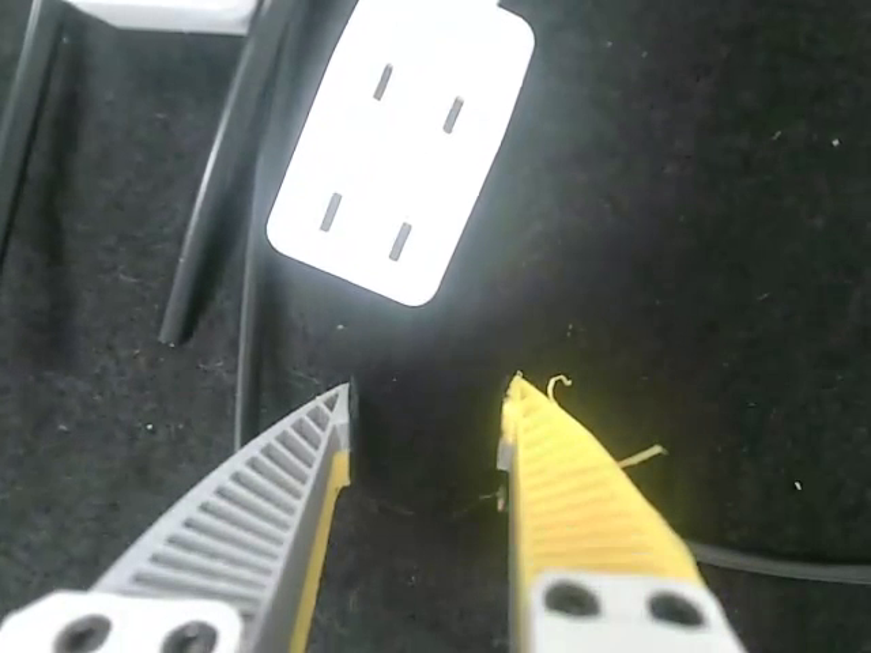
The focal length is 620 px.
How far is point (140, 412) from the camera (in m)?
0.13
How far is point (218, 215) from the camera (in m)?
0.11
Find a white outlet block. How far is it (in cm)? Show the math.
Position in the image: (393, 151)
Endpoints: (315, 98), (489, 169)
Span in the image = √((489 - 315)² + (169 - 98)²) = 188 px
Physical span ≈ 2.9 cm
Depth = focal length × physical span / span in the image = 620 × 2.9 / 188 = 9.6 cm
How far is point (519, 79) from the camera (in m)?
0.10
